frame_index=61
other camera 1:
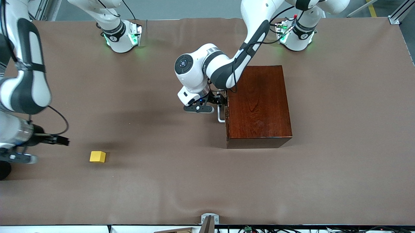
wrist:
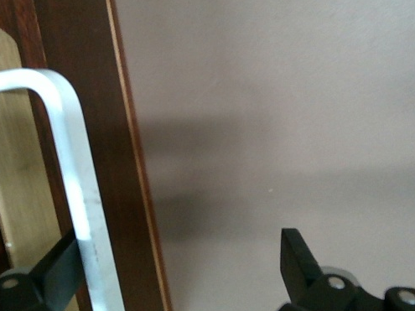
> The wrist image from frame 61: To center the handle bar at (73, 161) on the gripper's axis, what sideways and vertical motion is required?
left by 1.5 inches / up by 2.0 inches
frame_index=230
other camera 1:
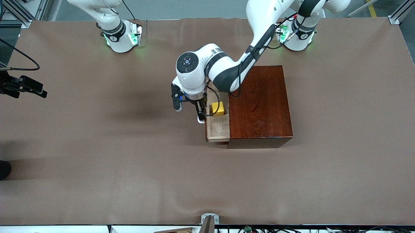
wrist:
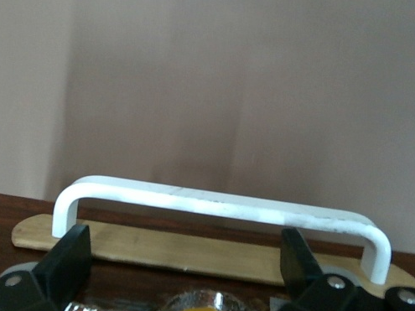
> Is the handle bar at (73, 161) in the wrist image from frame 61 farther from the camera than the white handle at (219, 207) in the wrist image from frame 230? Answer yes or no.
no
